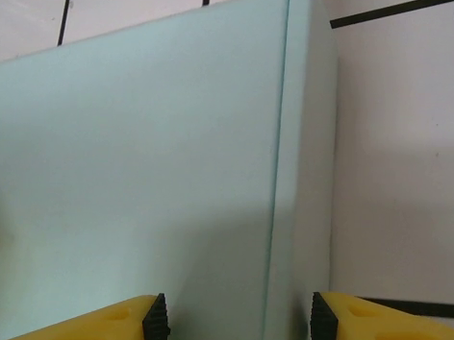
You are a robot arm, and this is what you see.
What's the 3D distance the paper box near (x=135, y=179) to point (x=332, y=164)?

approximately 6.4 centimeters

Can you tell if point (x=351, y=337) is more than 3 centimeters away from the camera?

yes

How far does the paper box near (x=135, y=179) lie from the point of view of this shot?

approximately 11.6 centimeters

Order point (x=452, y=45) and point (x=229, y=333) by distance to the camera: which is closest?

point (x=229, y=333)

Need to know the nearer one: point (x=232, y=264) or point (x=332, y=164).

point (x=232, y=264)

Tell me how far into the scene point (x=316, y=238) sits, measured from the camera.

approximately 10.8 centimeters

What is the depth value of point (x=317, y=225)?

approximately 11.0 centimeters

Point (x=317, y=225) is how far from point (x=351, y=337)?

approximately 4.5 centimeters

